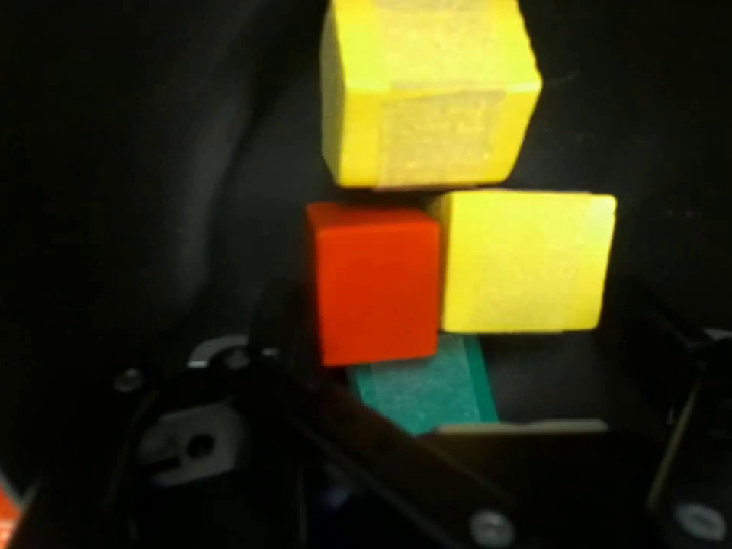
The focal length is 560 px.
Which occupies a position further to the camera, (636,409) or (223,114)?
(636,409)

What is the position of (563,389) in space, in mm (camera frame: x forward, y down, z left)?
(166, 34, -59)

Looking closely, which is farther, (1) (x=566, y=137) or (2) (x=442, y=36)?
(1) (x=566, y=137)

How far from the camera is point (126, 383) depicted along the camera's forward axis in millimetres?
102

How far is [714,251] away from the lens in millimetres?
146

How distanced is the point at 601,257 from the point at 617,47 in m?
0.06

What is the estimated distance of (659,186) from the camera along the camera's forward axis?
0.499ft

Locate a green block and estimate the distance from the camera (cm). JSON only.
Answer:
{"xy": [434, 390], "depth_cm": 14.1}

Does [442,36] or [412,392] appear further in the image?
[412,392]

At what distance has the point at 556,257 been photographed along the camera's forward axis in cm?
13.2

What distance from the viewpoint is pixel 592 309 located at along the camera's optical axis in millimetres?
136

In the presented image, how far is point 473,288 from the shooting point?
133 mm

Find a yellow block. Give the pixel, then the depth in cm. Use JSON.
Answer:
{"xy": [527, 262], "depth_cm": 13.2}

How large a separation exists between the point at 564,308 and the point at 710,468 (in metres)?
0.06

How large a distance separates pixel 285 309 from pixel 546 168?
8.4cm

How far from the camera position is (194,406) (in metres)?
0.11

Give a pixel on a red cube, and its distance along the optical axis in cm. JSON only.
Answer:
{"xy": [378, 287], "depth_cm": 12.9}

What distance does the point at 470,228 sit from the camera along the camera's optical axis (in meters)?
0.13

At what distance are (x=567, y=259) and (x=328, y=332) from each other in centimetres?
5.9

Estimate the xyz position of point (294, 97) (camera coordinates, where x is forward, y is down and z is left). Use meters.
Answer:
(0.141, -0.044, 0.018)
